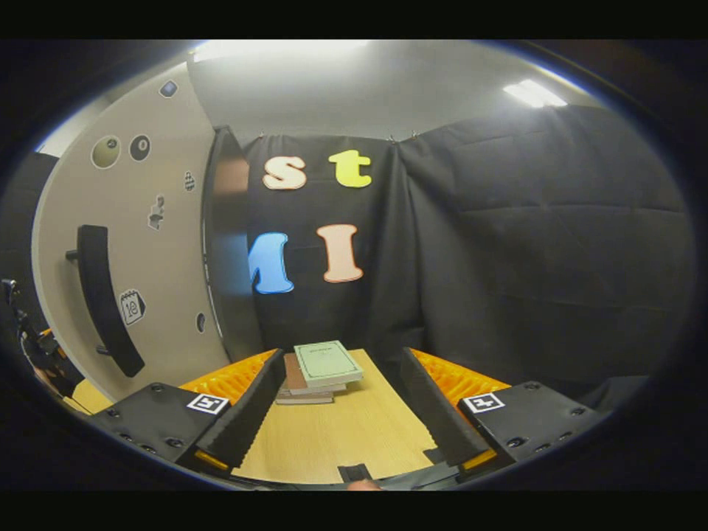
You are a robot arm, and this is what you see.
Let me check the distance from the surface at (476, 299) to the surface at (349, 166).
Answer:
Approx. 85.2 cm.
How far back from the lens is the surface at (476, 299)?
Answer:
Approx. 79.0 cm.
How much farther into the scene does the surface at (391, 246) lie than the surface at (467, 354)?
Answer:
Approx. 28.2 cm.
